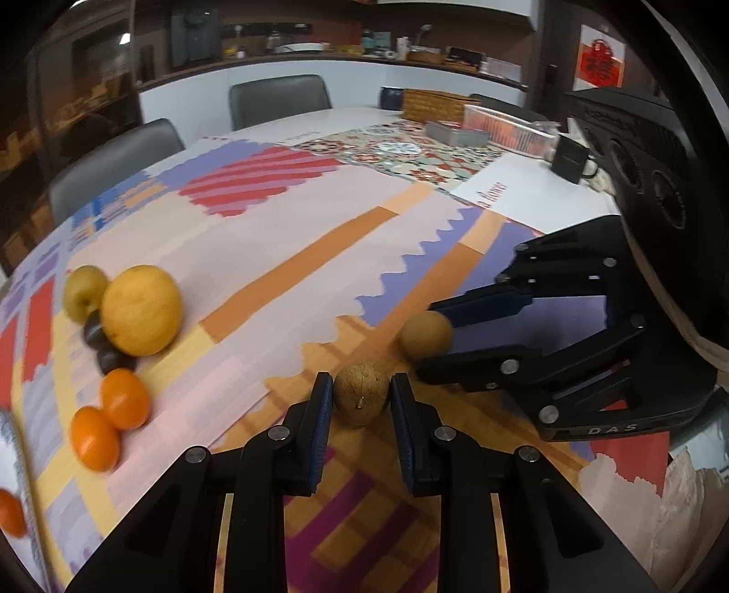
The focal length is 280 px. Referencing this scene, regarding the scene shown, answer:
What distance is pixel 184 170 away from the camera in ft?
1.183

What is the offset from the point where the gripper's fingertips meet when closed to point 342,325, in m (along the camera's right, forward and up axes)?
(-0.010, 0.030, 0.026)

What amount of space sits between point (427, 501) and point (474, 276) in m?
0.154

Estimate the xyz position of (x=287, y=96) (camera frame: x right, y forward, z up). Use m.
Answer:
(-0.242, 0.696, 0.696)

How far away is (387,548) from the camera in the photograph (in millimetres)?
84

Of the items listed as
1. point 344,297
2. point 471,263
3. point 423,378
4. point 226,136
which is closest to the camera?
point 423,378

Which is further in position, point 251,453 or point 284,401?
point 284,401

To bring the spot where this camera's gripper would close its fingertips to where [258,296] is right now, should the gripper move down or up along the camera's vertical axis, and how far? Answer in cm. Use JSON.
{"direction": "up", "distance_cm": 4.4}

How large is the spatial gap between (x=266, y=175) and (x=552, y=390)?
35.6cm

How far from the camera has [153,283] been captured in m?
0.120

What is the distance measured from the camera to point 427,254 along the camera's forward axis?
0.684ft

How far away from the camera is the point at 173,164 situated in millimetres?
395

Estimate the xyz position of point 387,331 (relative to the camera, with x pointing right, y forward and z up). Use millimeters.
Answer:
(15, 159, -12)

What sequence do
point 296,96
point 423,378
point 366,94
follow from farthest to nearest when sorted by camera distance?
point 366,94, point 296,96, point 423,378

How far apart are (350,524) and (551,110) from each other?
7.315 feet

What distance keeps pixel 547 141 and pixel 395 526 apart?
2.451 feet

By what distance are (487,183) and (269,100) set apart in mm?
755

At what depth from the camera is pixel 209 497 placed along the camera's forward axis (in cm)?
5.4

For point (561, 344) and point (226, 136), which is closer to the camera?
point (561, 344)

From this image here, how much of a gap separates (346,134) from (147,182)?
0.384 m

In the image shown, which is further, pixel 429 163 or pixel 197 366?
pixel 429 163

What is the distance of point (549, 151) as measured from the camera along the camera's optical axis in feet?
1.616

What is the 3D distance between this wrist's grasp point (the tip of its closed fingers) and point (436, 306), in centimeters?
5.8

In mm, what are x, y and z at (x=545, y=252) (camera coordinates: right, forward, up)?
(101, 128, 32)

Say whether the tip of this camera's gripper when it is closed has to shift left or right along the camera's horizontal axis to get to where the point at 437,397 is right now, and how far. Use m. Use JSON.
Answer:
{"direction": "right", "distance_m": 0.038}

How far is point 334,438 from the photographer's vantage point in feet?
0.386

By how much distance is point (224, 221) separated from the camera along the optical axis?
0.772ft
